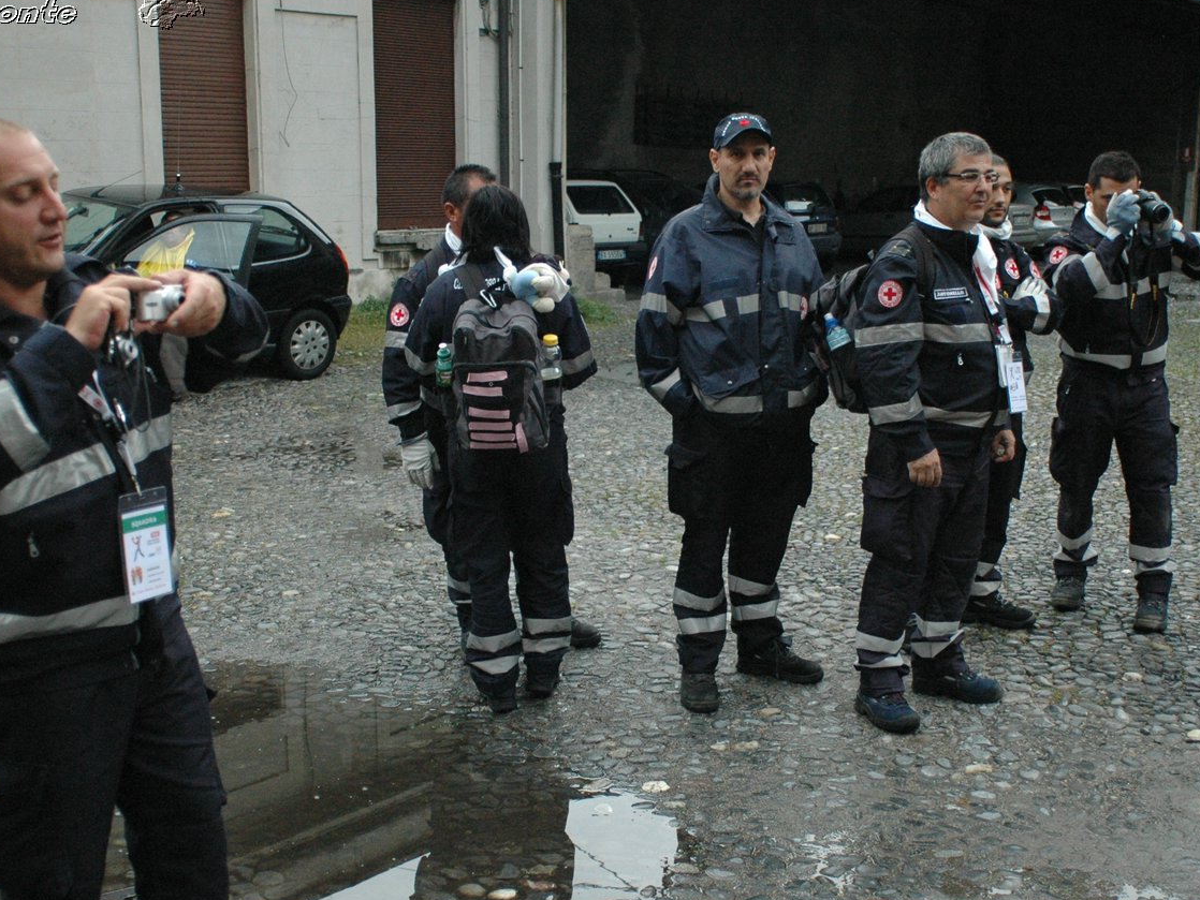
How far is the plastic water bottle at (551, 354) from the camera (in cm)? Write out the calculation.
Opposite edges: (549, 333), (552, 381)
Actual size ≈ 18.1 cm
Size in pixels = √((552 - 549)² + (381 - 333)²) = 48 px
Focal length ≈ 1390 px
Depth = focal length · actual size / size in pixels = 1390 · 18.1 / 48 = 524.1 cm
